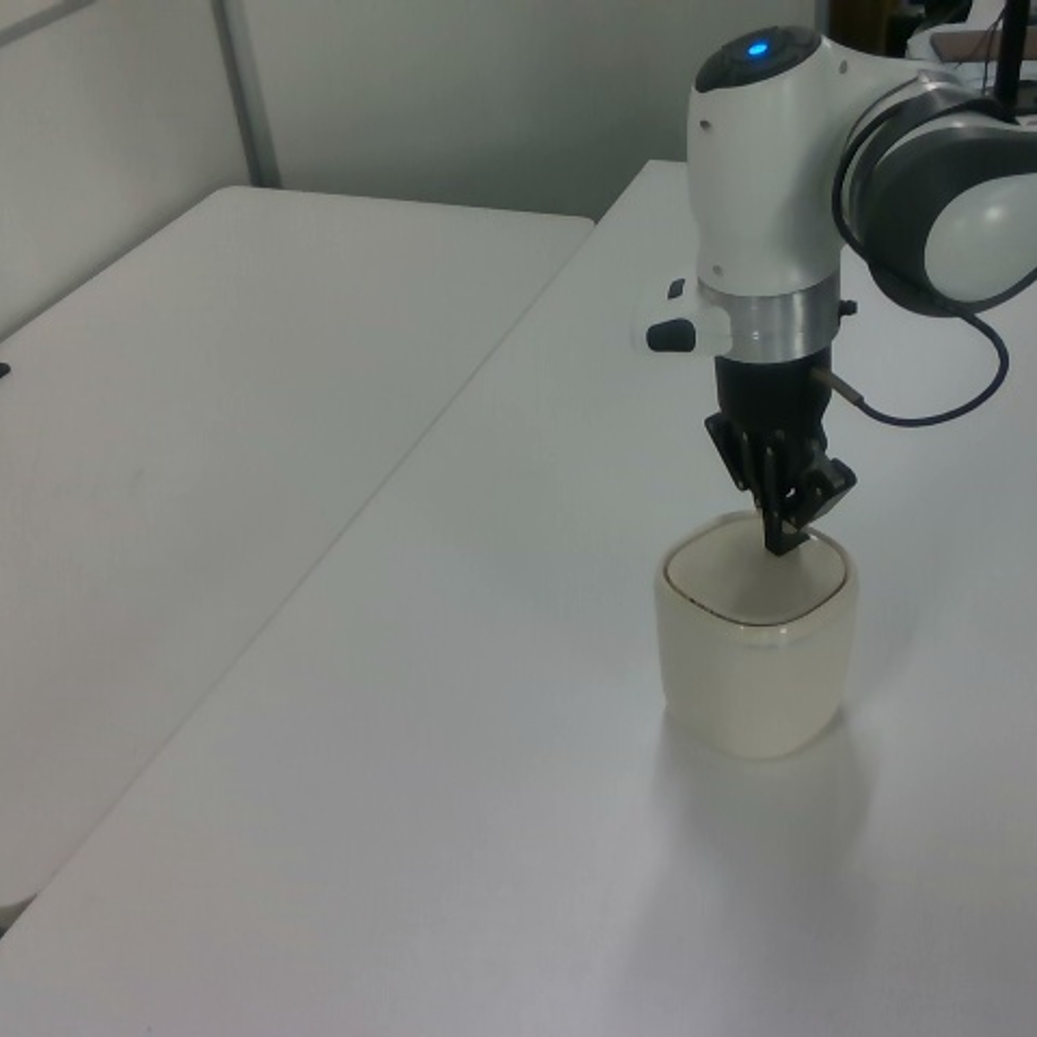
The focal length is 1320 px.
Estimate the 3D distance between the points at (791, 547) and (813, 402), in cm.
13.4
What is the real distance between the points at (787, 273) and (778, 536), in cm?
22.5
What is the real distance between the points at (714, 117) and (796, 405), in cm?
19.4
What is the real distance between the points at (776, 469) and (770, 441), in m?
0.019
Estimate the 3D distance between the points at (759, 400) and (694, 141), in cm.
17.0
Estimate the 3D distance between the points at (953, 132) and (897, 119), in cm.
4.4
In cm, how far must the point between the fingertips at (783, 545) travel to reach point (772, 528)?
2.0
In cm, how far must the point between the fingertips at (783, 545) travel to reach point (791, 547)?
2.0
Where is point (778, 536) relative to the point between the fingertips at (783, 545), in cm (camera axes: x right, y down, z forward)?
-0.7, -0.7, -2.3
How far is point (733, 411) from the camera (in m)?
0.848
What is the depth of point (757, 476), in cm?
90.4
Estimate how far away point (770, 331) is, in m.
0.787
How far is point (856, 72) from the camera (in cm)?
72.4
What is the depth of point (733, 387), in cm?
83.6
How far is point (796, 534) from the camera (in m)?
0.924
